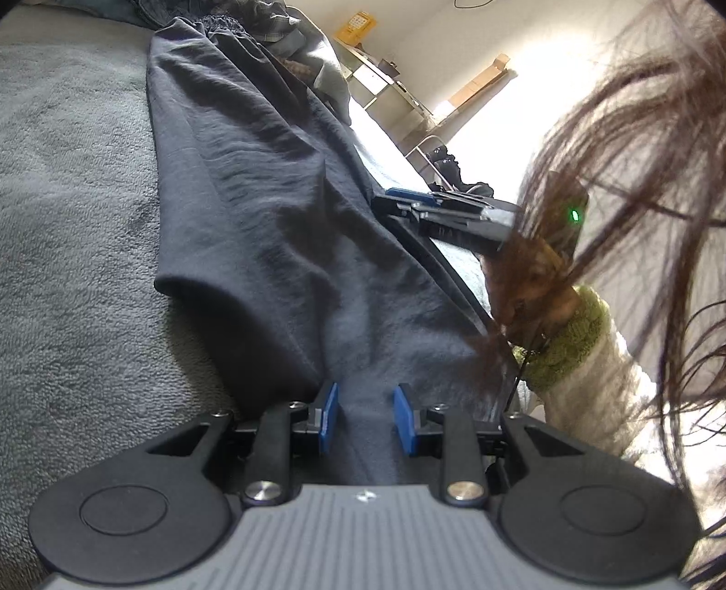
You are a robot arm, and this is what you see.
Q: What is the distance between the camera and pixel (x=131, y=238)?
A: 4.3 inches.
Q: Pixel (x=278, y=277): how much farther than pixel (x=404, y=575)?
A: 4.3 inches.
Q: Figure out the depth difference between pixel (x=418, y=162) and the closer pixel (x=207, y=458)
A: 69.9 inches.
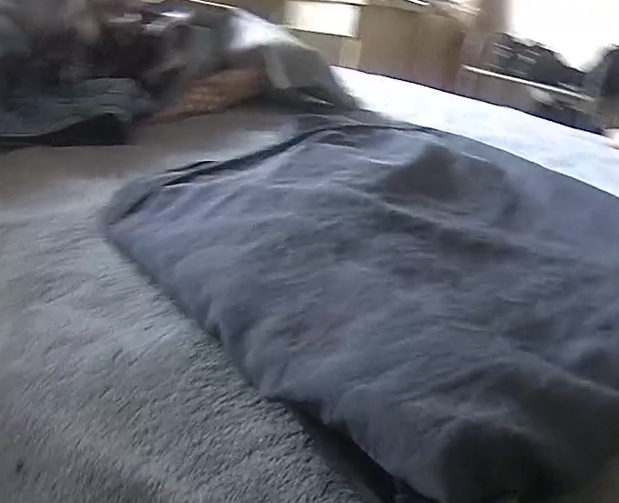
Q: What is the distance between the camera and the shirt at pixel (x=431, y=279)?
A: 10.1 inches.
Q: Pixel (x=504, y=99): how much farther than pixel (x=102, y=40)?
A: 51.7 inches.
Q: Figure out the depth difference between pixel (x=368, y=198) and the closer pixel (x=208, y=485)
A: 5.2 inches.
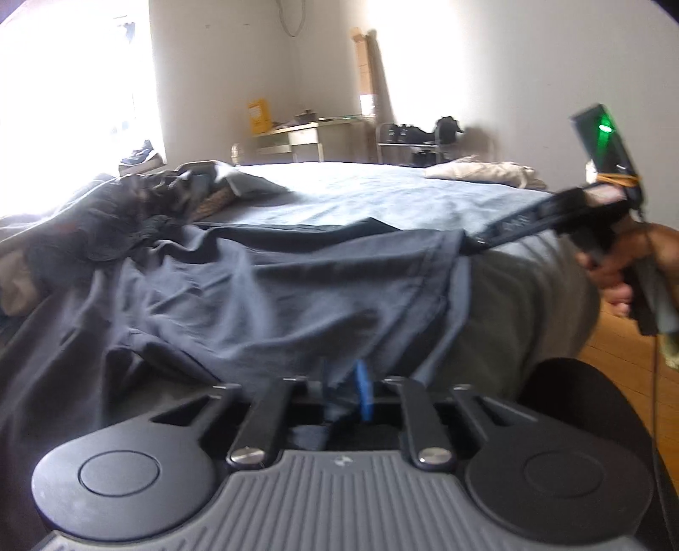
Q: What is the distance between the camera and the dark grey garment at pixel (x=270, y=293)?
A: 10.2 inches.
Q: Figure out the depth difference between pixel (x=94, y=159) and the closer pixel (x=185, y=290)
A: 66.3 inches.
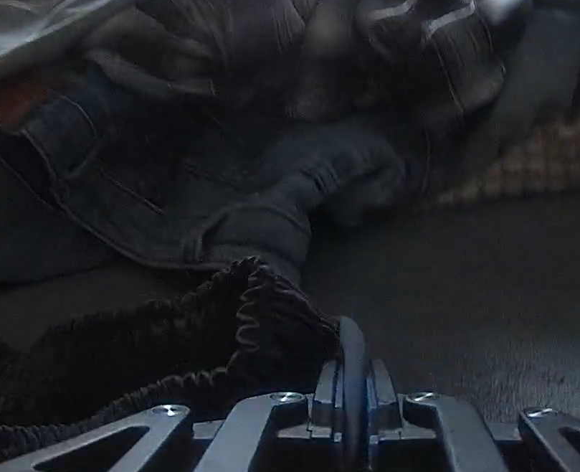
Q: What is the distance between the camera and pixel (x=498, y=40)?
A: 10.3 inches.
